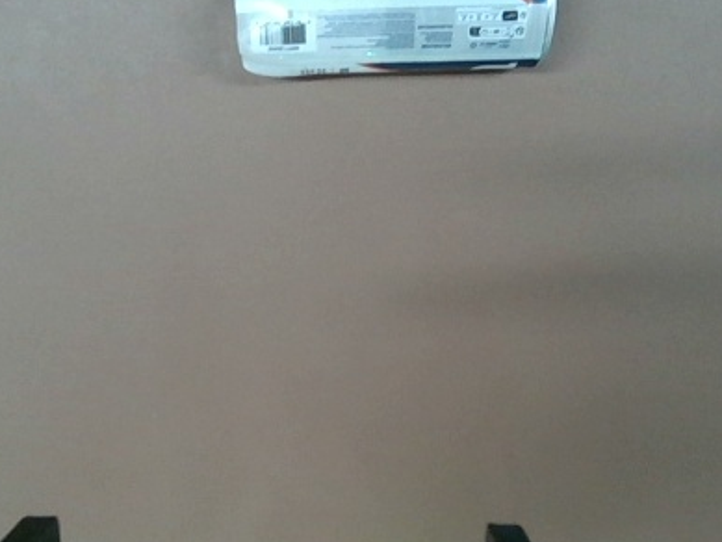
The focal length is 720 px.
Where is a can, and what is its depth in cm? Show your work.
Location: (476, 13)
Endpoints: (238, 21), (555, 11)
Size in the image = √((555 − 238)² + (21 − 11)²) = 317 px
Physical size ≈ 20.8 cm
Depth = focal length × physical size / size in the image = 720 × 20.8 / 317 = 47.2 cm
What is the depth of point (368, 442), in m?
0.644
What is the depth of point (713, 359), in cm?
60.9
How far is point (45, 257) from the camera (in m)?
0.603
